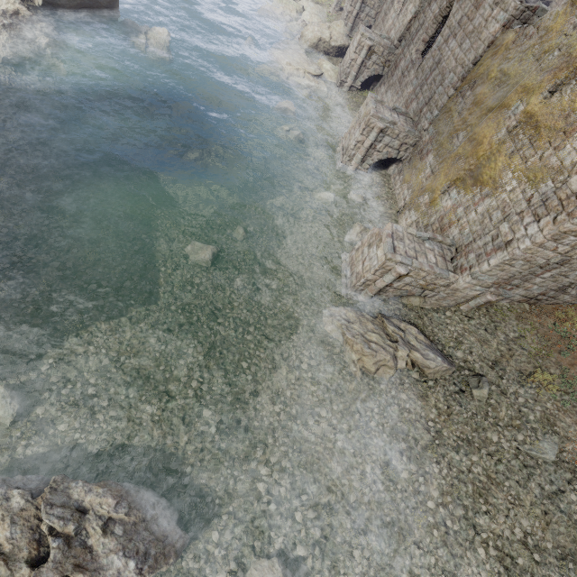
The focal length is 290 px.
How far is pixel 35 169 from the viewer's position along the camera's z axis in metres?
11.9

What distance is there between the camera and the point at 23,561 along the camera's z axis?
558 cm

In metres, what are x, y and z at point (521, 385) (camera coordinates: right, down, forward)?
(9.15, 3.81, 11.33)

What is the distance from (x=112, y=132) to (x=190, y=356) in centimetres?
1280

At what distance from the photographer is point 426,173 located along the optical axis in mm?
15062

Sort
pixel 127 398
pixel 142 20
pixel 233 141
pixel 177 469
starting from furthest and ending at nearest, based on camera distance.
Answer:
1. pixel 142 20
2. pixel 233 141
3. pixel 127 398
4. pixel 177 469

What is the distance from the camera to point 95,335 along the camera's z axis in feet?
30.8

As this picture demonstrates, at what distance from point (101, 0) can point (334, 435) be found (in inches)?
993

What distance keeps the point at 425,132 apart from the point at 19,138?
19.4 meters

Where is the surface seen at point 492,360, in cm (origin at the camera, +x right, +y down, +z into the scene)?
(838, 294, 1184)

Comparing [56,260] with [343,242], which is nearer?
[56,260]

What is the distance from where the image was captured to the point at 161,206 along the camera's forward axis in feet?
43.7

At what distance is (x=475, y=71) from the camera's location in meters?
13.1

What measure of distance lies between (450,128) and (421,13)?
11401 mm

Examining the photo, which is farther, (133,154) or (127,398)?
(133,154)

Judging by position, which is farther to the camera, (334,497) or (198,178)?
(198,178)

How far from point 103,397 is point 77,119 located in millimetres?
13842

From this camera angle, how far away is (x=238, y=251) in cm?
1310

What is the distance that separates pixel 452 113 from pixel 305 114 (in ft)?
33.2

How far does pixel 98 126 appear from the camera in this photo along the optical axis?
14.7 metres

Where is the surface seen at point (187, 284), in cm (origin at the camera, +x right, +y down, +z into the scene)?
(-404, -16, 1148)

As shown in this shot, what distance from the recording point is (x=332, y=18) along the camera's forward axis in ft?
96.4

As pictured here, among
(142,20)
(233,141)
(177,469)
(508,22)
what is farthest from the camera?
(142,20)
